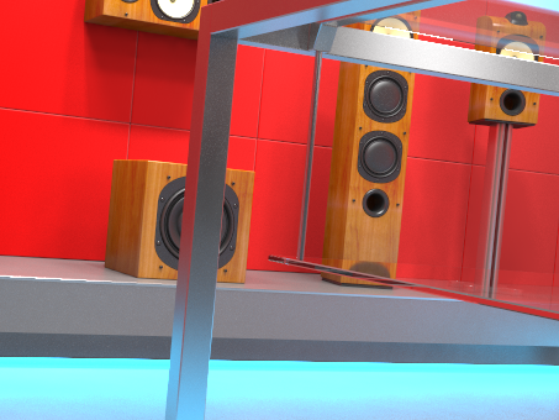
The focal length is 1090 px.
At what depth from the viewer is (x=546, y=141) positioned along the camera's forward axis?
4772 mm

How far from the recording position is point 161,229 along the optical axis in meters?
3.37

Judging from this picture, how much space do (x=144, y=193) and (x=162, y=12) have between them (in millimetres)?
731

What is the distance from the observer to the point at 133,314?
316 cm

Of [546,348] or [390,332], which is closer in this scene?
[390,332]

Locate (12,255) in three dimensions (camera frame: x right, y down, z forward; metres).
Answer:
(-0.91, 0.16, 3.79)

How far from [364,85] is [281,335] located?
0.95 meters

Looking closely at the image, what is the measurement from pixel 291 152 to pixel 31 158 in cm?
100

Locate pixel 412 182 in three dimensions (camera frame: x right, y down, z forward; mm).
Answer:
(548, -114, 4481)

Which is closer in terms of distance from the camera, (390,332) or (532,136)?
(390,332)

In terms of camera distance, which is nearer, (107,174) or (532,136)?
(107,174)

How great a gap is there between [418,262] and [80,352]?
1.70 m

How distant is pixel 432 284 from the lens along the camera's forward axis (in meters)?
0.71

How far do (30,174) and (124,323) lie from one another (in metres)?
0.89

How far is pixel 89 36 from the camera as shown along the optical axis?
3872 mm

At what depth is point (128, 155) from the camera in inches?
156

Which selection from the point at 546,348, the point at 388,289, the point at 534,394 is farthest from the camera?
the point at 546,348

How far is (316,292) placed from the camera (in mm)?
3412

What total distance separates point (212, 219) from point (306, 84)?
3413 mm

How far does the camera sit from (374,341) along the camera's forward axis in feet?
11.5

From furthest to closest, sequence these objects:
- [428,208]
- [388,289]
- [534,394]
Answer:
1. [428,208]
2. [388,289]
3. [534,394]

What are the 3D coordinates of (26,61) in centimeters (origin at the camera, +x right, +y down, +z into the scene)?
(-86, -51, 378)

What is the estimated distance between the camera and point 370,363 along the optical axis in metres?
3.71
